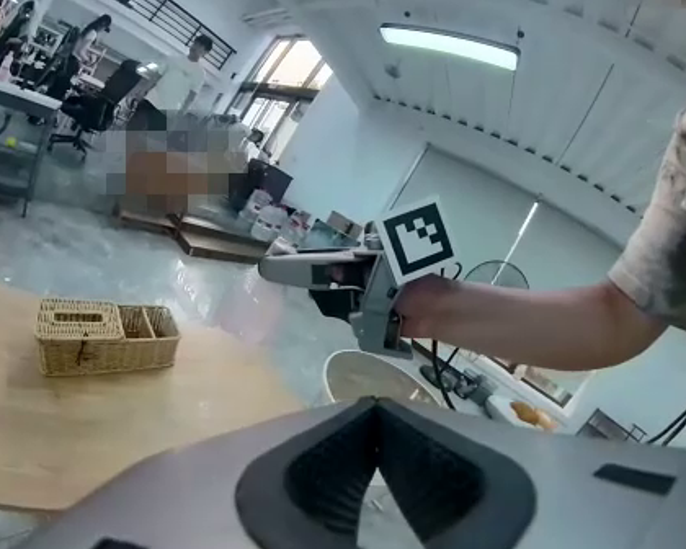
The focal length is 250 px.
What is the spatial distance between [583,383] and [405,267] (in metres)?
3.98

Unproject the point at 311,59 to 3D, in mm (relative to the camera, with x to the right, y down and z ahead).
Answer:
(-927, -5259, 4948)

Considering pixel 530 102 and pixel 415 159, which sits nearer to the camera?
pixel 530 102

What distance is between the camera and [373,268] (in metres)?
0.21

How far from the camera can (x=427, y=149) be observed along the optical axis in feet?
11.19

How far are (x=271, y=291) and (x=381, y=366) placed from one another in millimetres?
1210

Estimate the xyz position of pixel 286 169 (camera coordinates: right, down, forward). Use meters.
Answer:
(-1.061, -1.925, 4.323)

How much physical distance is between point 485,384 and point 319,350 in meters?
2.03

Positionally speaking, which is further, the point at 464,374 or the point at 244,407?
the point at 464,374

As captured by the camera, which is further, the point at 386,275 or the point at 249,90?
the point at 249,90

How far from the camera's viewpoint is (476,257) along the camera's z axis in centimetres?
305.3

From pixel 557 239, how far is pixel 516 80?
6.876 feet

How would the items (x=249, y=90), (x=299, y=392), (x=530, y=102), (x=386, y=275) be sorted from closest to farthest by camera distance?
(x=386, y=275) < (x=299, y=392) < (x=530, y=102) < (x=249, y=90)

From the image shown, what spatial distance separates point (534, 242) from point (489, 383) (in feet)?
6.42

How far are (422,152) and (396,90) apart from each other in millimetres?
1039

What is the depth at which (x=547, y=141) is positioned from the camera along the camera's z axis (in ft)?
6.89

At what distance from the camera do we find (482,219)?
3036mm

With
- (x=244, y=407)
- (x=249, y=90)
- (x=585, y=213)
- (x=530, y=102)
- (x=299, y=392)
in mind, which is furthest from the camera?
(x=249, y=90)

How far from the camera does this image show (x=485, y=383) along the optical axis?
8.195 feet

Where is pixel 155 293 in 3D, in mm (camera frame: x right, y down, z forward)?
(-1283, 128, 1512)

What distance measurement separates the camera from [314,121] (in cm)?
415.0

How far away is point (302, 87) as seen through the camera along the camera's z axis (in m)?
4.88

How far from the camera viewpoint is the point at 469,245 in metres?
3.10
